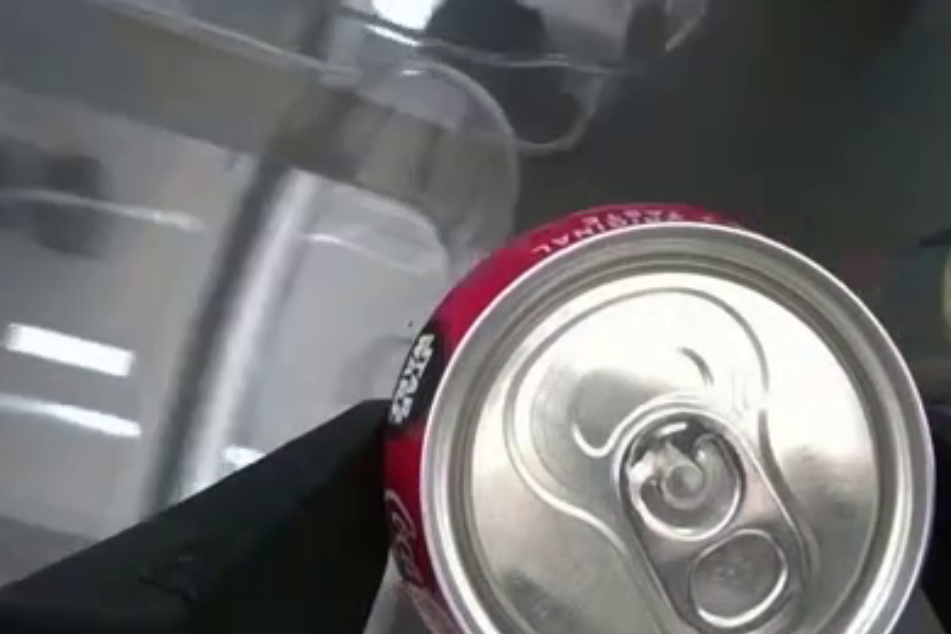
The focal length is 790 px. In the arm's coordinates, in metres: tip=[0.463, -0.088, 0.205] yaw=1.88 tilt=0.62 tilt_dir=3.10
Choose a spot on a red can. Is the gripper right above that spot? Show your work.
Red can: pixel (659, 464)
Where the gripper would land: (647, 443)
Gap right in the picture ~ -0.007 m
Gap up in the picture ~ -0.003 m
Picture right, in the arm's axes = (cos(yaw), sin(yaw)) = (cos(1.88), sin(1.88)) = (-0.304, 0.953)
Picture up, in the arm's axes = (-sin(yaw), cos(yaw)) = (-0.953, -0.304)
Move = gap right * picture right + gap up * picture up = -0.007 * (-0.304, 0.953) + (-0.003) * (-0.953, -0.304) = (0.005, -0.006) m
Goal = tip + move = (0.463, -0.088) + (0.005, -0.006) = (0.468, -0.094) m
Distance to move = sqrt(0.005**2 + (-0.006)**2) = 0.008 m
Lined up (within 0.02 m)? 0.008 < 0.02, so yes
